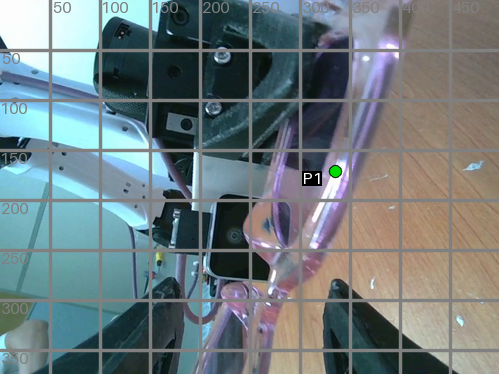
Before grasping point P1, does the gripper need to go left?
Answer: No
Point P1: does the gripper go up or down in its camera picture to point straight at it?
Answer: Up
